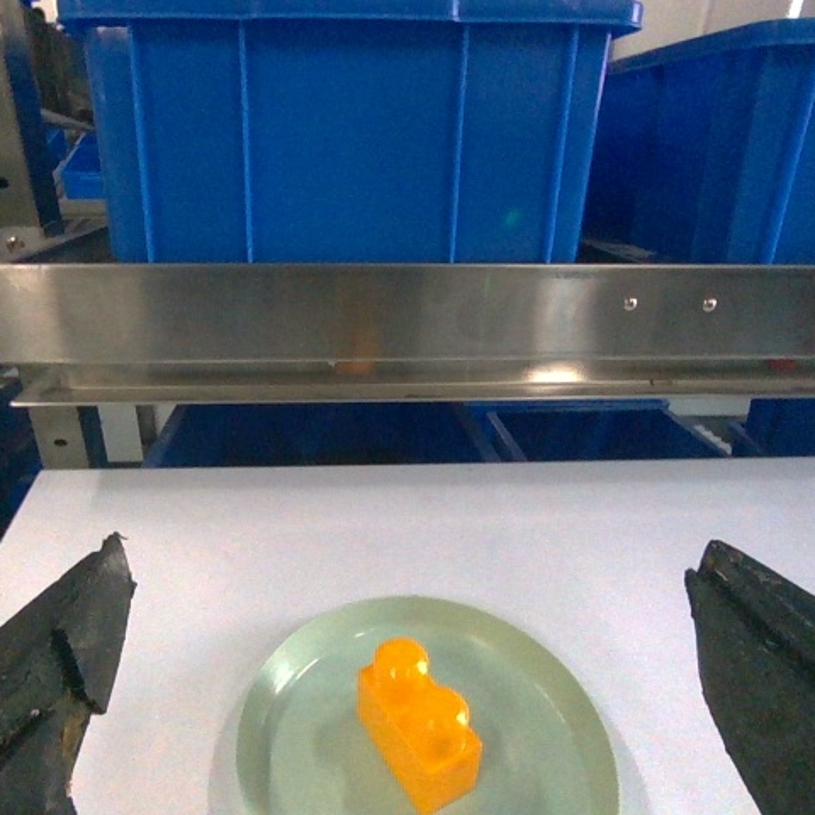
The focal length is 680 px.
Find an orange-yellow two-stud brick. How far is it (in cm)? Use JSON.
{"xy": [420, 722], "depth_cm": 30.3}
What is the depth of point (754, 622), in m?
0.086
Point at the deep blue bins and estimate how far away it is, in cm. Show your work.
Location: (348, 138)
Edge pixels: (97, 131), (593, 131)
Size in the image = 593 − 97 = 496 px
True size ≈ 31.3 cm
Distance = focal length × true size ÷ size in the image = 680 × 31.3 ÷ 496 = 42.9 cm
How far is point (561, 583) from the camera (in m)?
0.450
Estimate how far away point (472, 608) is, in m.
0.401
